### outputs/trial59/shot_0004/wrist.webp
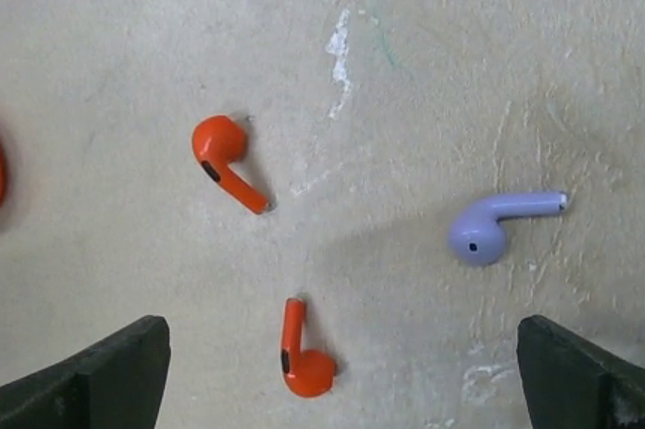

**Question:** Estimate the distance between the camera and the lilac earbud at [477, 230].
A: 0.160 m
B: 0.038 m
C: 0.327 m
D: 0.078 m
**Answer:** A

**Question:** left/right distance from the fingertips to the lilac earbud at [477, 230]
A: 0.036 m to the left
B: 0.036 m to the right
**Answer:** B

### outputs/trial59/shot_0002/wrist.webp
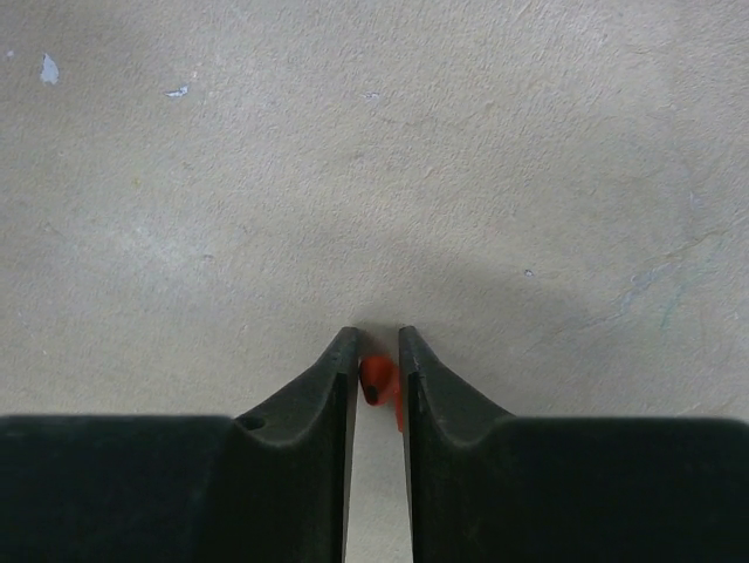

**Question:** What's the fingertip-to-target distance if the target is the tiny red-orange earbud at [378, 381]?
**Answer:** 0.015 m

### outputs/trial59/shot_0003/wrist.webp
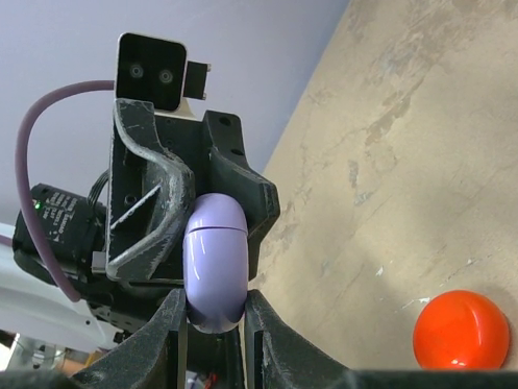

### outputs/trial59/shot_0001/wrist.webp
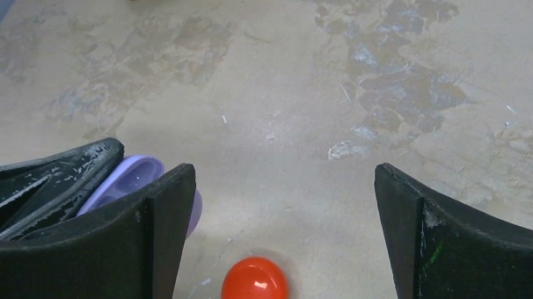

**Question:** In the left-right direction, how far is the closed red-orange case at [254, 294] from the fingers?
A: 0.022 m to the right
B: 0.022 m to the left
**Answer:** B

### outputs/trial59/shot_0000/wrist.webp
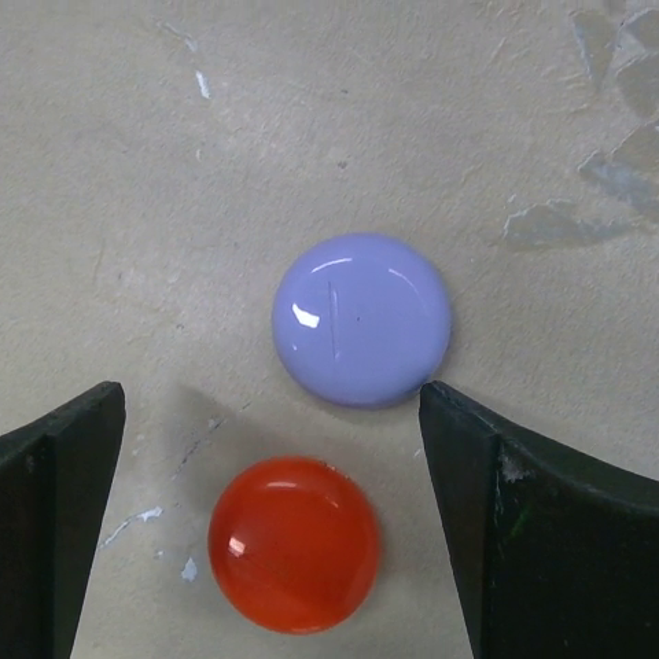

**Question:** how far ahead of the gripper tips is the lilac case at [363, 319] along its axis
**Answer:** 0.015 m

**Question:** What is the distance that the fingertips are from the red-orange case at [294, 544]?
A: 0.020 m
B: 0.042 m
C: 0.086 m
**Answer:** B

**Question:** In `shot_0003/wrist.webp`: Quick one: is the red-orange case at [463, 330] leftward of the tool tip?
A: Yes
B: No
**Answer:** B

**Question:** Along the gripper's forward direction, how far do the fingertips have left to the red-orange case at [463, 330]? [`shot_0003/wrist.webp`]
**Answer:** 0.013 m

